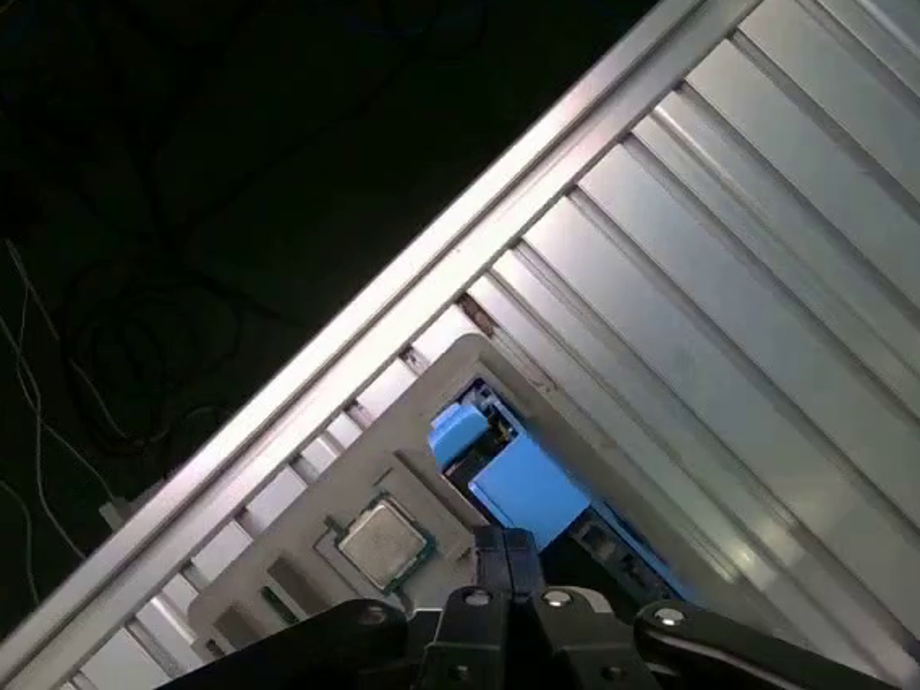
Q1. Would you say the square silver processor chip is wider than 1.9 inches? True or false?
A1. false

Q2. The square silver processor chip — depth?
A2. approximately 12.0 inches

